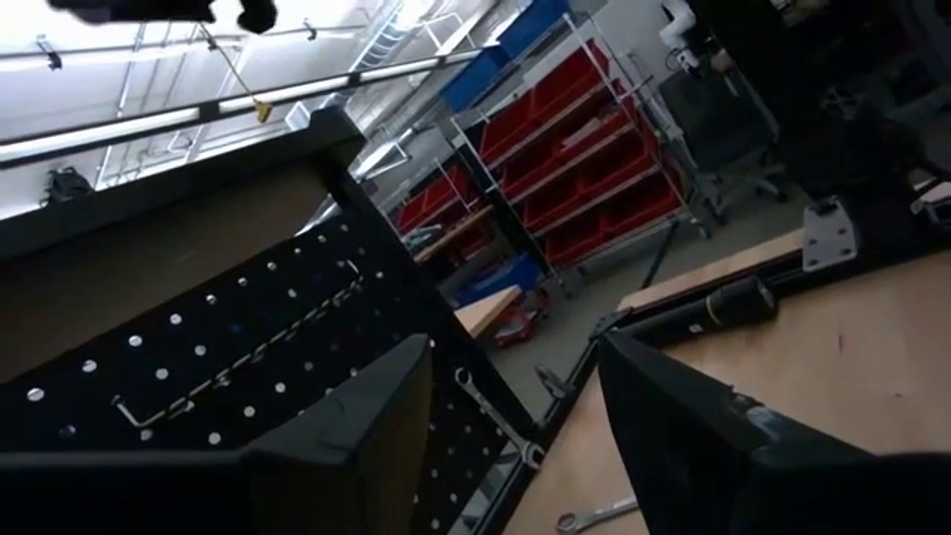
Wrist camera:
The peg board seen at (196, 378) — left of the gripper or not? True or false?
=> true
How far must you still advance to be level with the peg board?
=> Around 23.0 cm to go.
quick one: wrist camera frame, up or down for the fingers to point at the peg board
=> Down from the camera's view.
